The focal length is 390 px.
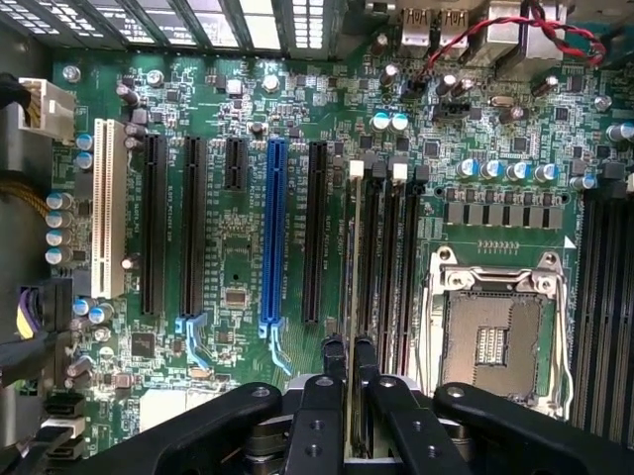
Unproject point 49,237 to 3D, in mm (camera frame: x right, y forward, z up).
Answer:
(-130, 188, 2)

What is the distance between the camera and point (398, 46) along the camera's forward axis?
18.5cm

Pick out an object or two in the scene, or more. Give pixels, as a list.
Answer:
- ram (354, 257)

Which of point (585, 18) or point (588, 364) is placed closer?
point (585, 18)

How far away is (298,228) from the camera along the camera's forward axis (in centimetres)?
20.0

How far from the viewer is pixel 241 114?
0.196 meters

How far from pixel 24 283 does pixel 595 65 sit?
30.6 cm

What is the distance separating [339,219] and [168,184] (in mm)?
88

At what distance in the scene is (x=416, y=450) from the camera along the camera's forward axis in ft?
0.249

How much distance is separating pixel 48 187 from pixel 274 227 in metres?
0.117

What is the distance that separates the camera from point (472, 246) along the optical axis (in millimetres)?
201

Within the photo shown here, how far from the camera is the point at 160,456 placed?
0.244ft

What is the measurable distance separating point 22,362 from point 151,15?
144 millimetres

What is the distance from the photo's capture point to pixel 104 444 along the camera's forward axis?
205 millimetres

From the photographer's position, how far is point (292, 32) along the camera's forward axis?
0.550 feet

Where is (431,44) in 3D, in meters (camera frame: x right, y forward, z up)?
(0.056, 0.188, 0.097)
